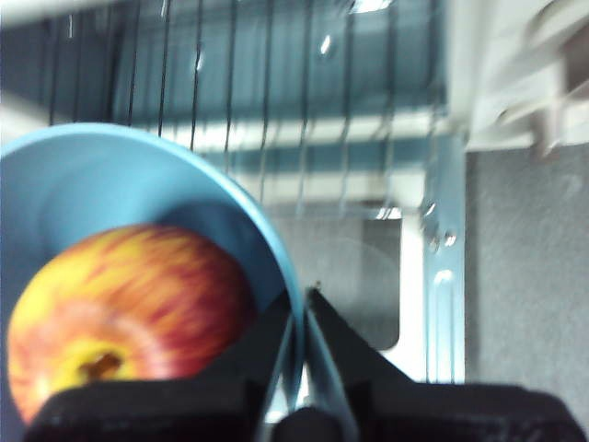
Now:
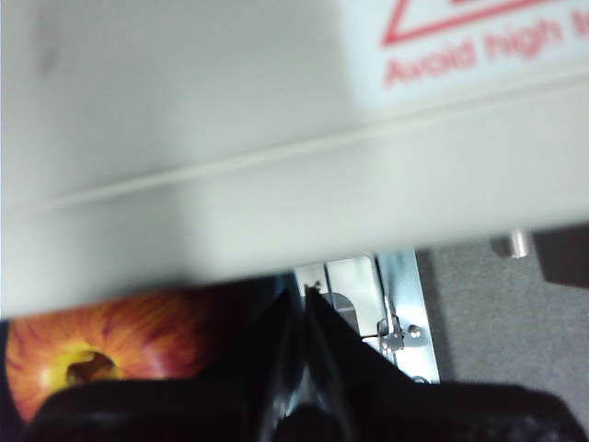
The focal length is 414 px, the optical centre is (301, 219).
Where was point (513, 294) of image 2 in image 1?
[548, 241]
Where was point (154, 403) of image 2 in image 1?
on the gripper
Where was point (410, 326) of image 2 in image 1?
[448, 232]
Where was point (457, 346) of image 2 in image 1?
[487, 280]
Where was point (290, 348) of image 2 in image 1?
on the gripper
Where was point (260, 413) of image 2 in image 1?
on the gripper
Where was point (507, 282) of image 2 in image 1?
[544, 230]
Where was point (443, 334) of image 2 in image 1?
[475, 267]
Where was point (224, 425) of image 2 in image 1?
on the gripper
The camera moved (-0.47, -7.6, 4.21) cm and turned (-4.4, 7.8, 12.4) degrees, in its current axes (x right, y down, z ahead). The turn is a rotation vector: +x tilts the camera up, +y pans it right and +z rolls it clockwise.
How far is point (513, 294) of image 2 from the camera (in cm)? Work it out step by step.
In image 1: (548, 241)
Lens distortion: small
Corrected for the turn = (548, 241) rotated by (4.4, -7.8, -12.4) degrees = (474, 165)
Disparity in y = 165 - 294 = -129 px
Pixels from centre = 165 - 219 = -54 px
Depth = (focal length × move down - pixels from centre × move ahead) / disparity = (414 × (-7.6) - (-54) × 4.21) / (-129) = (-3146.4 - (-227.34)) / (-129) = -2919.06 / (-129) = 22.6 cm
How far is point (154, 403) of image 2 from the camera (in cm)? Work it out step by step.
In image 1: it moves with the camera, so can't triangulate
Depth by eye ≈ 5.3 cm
